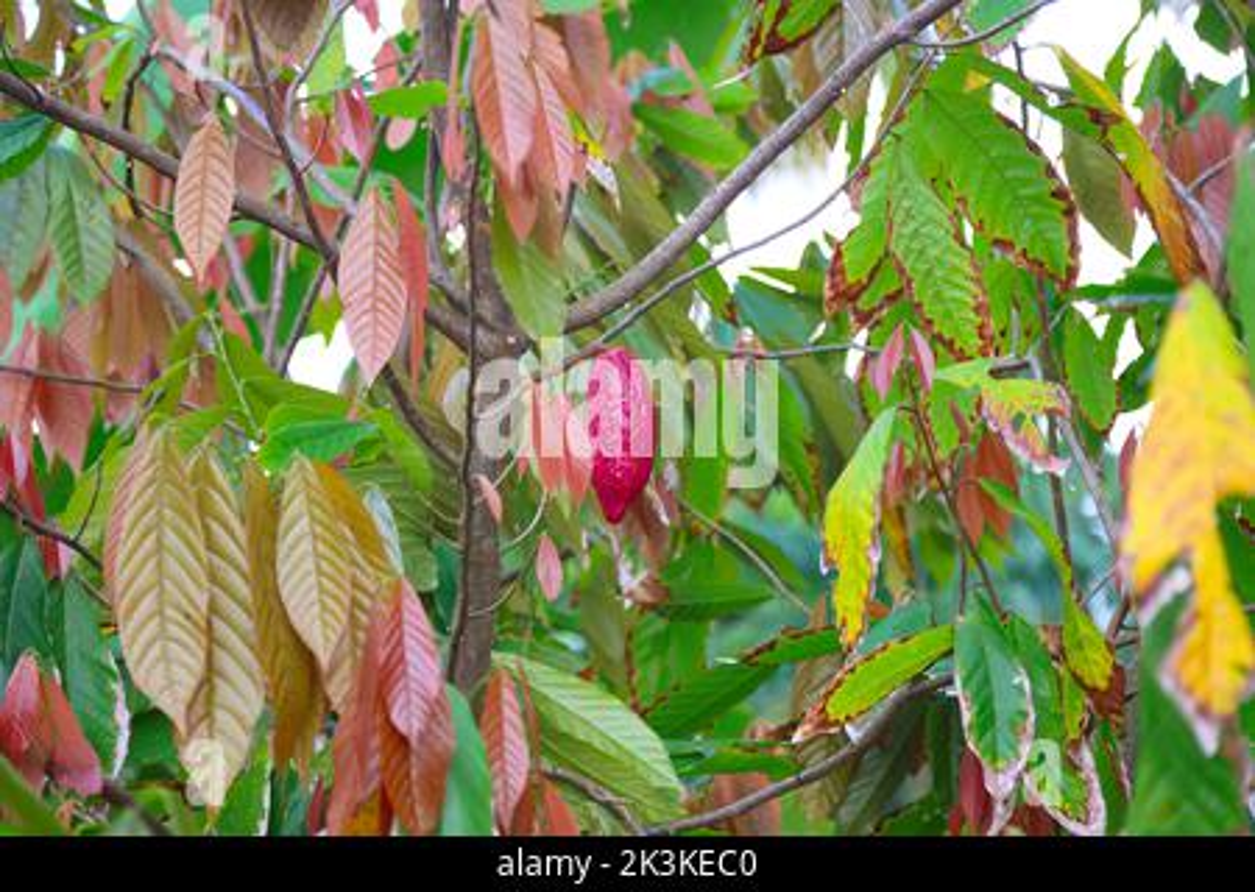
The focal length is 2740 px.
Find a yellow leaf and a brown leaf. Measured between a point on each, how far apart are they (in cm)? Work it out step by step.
Yellow leaf: at (227, 645), depth ≈ 216.1 cm
Brown leaf: at (280, 636), depth ≈ 224.0 cm
Offset in the image plane ≈ 3.2 cm
Depth offset = 224.0 - 216.1 = 7.9 cm
Distance = sqrt(offset in the image plane^2 + depth offset^2) = sqrt(3.2^2 + 7.9^2) = 8.5 cm
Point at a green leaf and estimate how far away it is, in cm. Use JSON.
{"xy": [857, 525], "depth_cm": 238.1}
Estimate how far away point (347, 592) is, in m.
2.188
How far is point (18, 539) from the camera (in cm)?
266.9
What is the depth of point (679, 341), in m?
3.256
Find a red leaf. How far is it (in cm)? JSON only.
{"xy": [411, 712], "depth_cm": 202.5}
